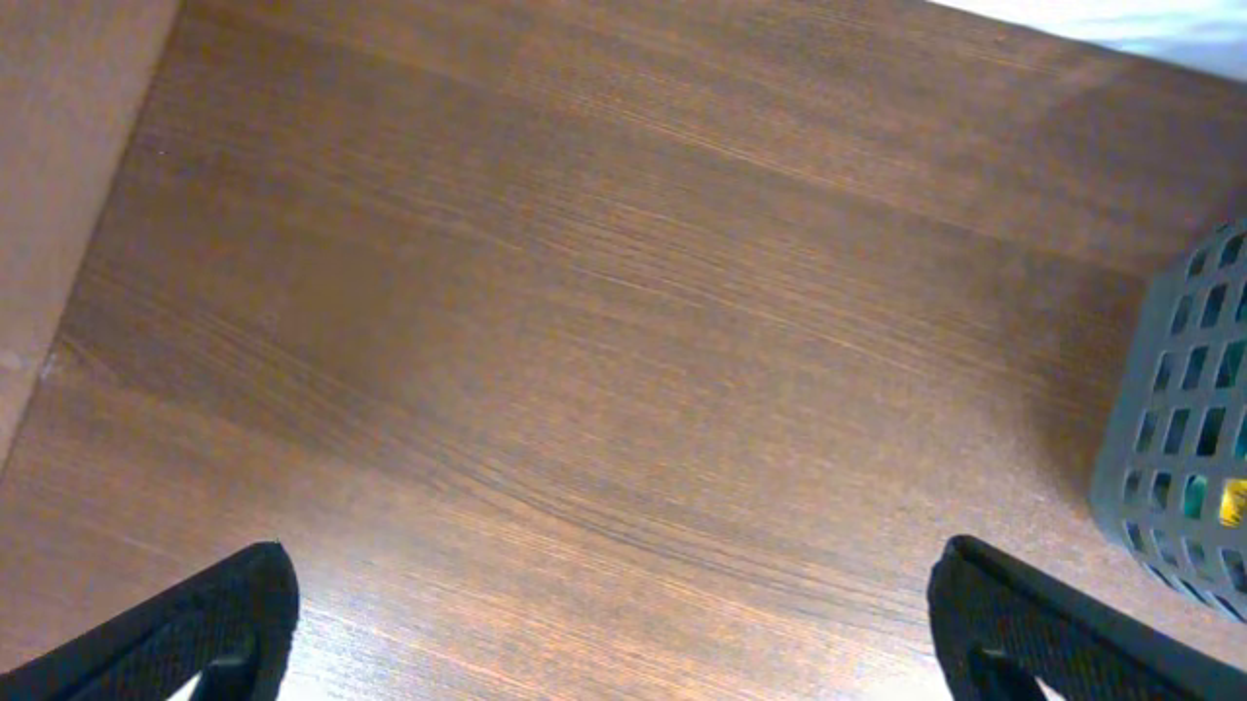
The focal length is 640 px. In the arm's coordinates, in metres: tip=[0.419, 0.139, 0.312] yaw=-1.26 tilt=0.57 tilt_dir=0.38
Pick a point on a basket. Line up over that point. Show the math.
Basket: pixel (1189, 439)
Spot straight below the gripper: (645, 457)
Error right in the picture ≈ 0.273 m
Error up in the picture ≈ 0.017 m
Picture right, in the arm's axes = (cos(yaw), sin(yaw)) = (cos(-1.26), sin(-1.26)) = (0.306, -0.952)
Picture up, in the arm's axes = (-sin(yaw), cos(yaw)) = (0.952, 0.306)
Move = error right × picture right + error up × picture up = 0.273 × (0.306, -0.952) + 0.017 × (0.952, 0.306) = (0.100, -0.255) m
Goal = tip + move = (0.419, 0.139) + (0.100, -0.255) = (0.519, -0.116) m
Distance to move = √(0.100² + (-0.255)²) = 0.274 m
Lined up already (within 0.02 m)? 0.274 ≥ 0.02, so no
